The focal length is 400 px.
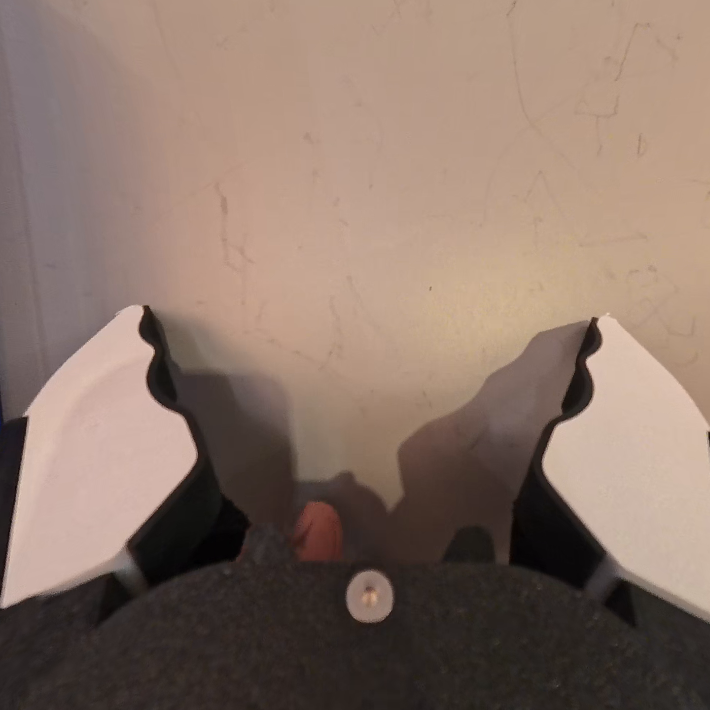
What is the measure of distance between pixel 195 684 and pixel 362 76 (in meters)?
0.163

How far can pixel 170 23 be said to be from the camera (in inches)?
5.41

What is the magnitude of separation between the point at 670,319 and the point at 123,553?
162 millimetres

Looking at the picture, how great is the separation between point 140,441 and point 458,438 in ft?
0.305

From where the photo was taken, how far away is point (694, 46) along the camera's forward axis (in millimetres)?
130

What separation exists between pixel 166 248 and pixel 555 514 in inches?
5.35

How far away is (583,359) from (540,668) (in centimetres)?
6.9

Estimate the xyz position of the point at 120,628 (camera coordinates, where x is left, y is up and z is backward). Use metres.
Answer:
(0.027, -0.031, -0.050)

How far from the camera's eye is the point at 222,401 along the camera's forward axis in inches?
5.33

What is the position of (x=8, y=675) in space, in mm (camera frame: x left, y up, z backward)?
(39, -36, -51)

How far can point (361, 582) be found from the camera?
0.054 m

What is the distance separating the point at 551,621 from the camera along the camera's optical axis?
49 millimetres

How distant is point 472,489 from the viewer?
0.132m

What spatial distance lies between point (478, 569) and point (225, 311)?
0.110 metres

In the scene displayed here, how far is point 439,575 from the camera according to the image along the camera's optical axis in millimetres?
54

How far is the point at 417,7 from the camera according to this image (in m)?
0.134

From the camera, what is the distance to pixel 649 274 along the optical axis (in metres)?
0.130

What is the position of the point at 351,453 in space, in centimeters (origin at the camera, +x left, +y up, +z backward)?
(0.1, -3.2, -13.4)
